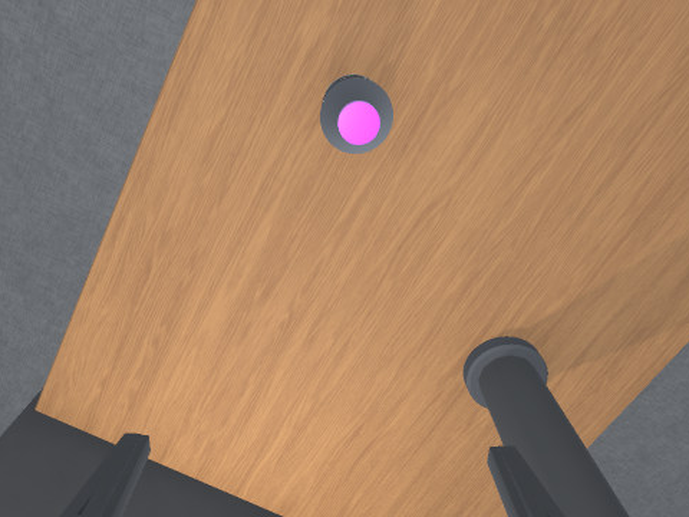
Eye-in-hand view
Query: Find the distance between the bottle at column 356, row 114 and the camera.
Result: 0.368 metres.
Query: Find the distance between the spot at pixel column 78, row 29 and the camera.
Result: 1.076 metres.
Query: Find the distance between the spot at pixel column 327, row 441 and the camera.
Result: 0.646 metres.
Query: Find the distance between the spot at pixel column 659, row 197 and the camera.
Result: 0.539 metres.
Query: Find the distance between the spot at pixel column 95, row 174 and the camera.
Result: 1.193 metres.
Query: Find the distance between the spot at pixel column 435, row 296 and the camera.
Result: 0.574 metres.
